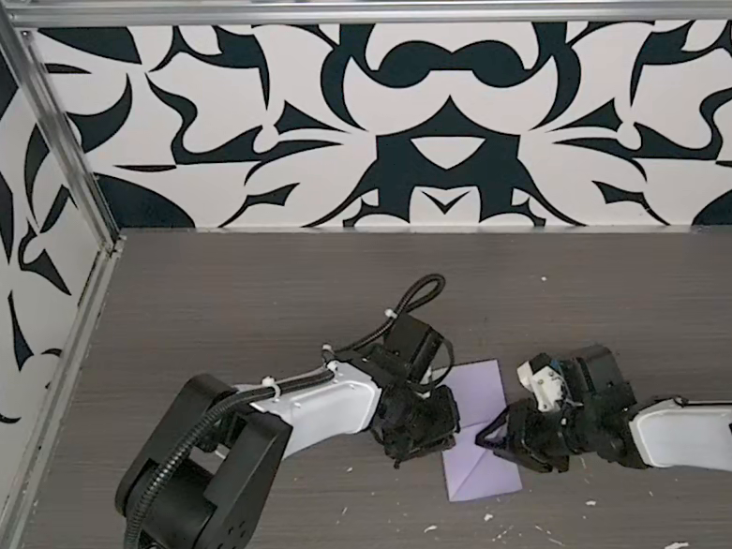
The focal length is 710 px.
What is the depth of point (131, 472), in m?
0.54
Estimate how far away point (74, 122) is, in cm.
111.6
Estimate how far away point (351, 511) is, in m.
0.92
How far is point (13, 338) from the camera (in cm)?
101.2
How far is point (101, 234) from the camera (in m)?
1.25
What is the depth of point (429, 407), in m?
0.88
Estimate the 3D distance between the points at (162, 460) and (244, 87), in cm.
70.4
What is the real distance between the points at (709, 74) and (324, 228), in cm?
67.3
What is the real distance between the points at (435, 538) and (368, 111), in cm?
64.3
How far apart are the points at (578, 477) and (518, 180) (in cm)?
51.9
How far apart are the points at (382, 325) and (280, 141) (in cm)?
47.6
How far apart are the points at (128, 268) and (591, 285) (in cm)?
80.7
